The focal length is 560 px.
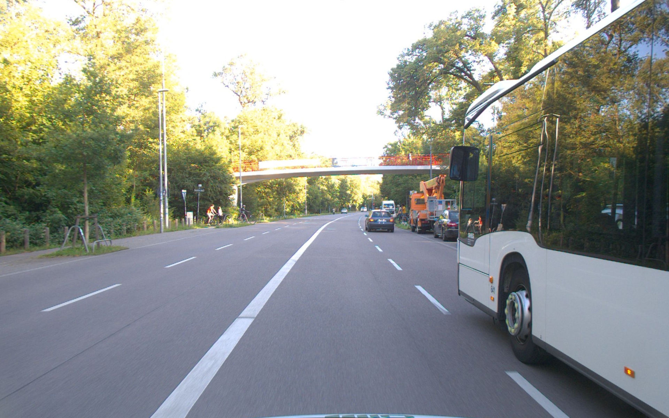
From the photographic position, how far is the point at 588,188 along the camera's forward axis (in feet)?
17.1

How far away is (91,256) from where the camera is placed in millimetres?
17629

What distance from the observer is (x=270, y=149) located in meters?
77.8

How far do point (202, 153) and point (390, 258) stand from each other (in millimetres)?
43688

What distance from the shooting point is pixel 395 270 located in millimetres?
14026

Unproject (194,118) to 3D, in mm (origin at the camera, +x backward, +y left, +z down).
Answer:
(-75935, 19691, -11224)

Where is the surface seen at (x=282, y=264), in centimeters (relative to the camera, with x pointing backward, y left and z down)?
(-1489, 152, 150)

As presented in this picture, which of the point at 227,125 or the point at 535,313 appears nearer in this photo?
the point at 535,313

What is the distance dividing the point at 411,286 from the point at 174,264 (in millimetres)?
6868

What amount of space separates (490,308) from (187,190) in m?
53.6

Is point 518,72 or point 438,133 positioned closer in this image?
point 518,72

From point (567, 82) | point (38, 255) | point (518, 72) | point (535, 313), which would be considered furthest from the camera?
point (38, 255)

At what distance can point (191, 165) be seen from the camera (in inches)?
2288

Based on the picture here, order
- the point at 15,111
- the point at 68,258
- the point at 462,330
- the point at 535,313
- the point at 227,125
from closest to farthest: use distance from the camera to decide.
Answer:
1. the point at 535,313
2. the point at 462,330
3. the point at 68,258
4. the point at 15,111
5. the point at 227,125

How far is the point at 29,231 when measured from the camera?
21.7 metres

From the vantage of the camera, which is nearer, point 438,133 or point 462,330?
point 462,330

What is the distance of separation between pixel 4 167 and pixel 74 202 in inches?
120

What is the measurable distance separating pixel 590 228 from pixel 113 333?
5350 millimetres

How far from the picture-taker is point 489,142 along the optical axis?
736cm

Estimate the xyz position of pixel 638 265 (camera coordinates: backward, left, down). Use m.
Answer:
(-3.63, -1.93, 0.37)

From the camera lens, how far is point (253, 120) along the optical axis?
251 ft

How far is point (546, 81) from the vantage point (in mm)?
5160

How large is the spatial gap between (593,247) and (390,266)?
1083cm
